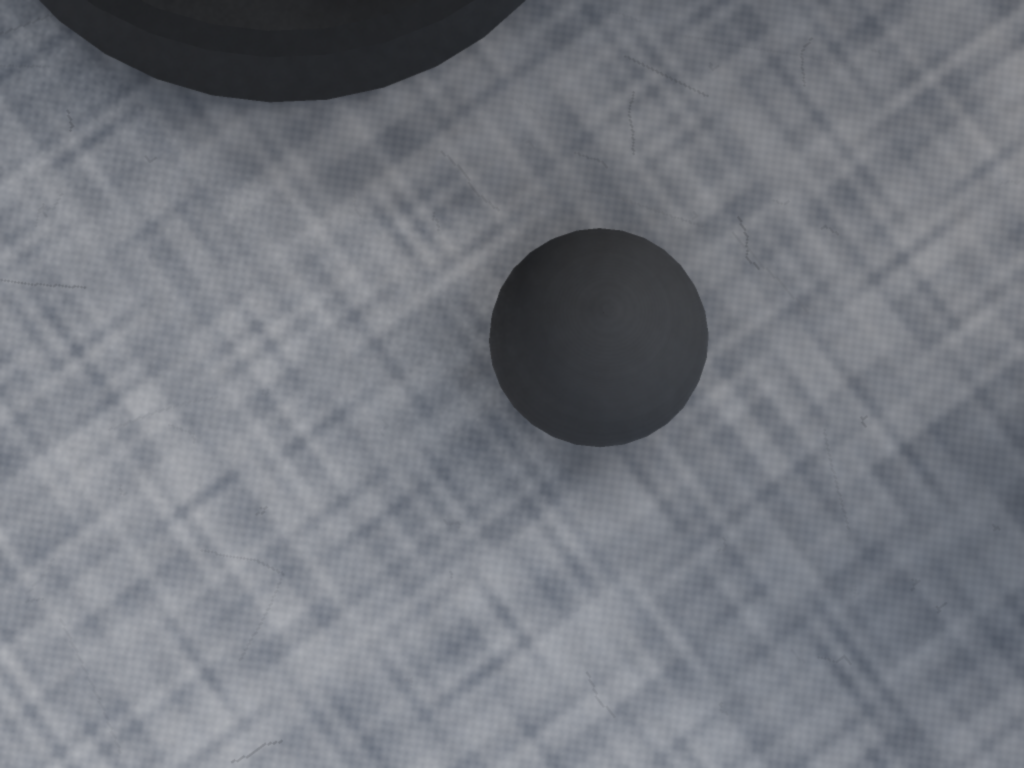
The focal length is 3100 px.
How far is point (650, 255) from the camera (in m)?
0.596
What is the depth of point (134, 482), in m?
0.617
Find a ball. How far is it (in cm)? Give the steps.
Pixel: (598, 337)
Edges: (564, 440), (633, 234)
Size in the image = √((633 − 564)² + (440 − 234)²) = 217 px
True size ≈ 4.2 cm
Distance from the camera = focal length × true size / size in the image = 3100 × 4.2 / 217 = 60.0 cm
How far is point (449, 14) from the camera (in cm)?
61.1
